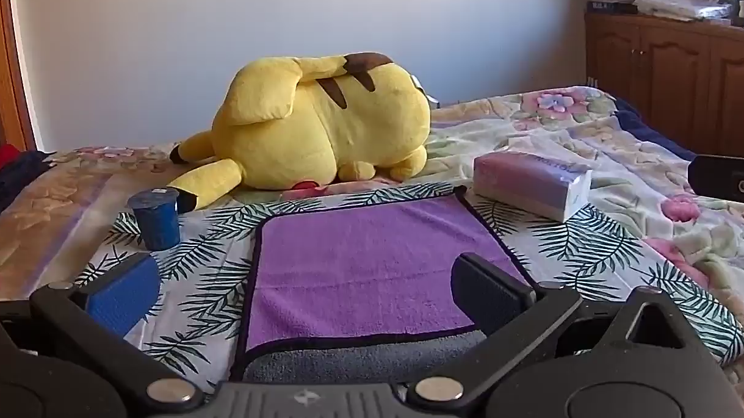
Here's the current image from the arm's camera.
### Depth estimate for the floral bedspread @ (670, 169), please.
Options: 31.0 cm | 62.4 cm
62.4 cm

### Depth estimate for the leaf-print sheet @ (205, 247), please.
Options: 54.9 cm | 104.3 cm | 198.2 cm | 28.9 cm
54.9 cm

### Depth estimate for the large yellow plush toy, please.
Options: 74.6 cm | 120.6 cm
74.6 cm

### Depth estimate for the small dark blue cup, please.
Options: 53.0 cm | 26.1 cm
53.0 cm

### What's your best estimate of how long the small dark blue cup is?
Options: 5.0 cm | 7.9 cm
7.9 cm

